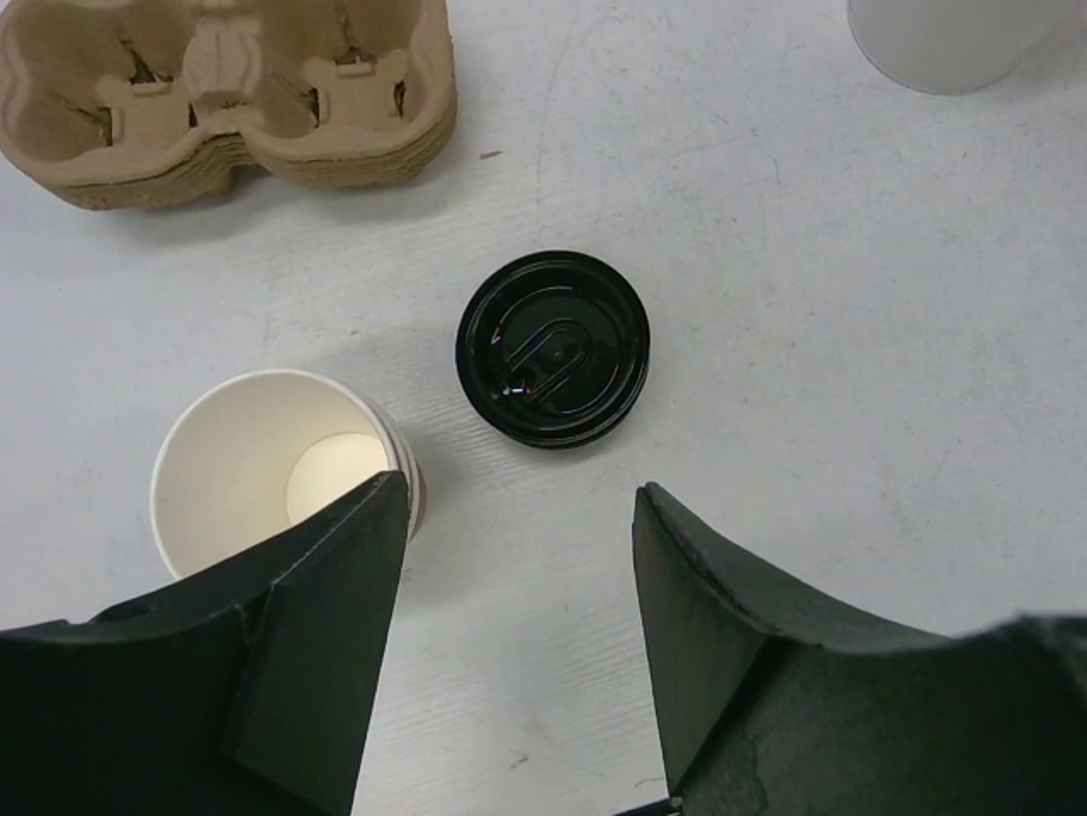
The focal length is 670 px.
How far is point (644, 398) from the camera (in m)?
0.347
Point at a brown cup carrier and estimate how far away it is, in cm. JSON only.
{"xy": [133, 101], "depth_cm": 34.7}
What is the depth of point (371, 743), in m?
0.327
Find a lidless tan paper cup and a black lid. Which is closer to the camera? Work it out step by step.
Lidless tan paper cup: at (277, 441), depth: about 28.5 cm
Black lid: at (552, 339), depth: about 31.7 cm
Compare the depths: 28.5 < 31.7
Closer to the camera: lidless tan paper cup
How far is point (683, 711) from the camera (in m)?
0.095
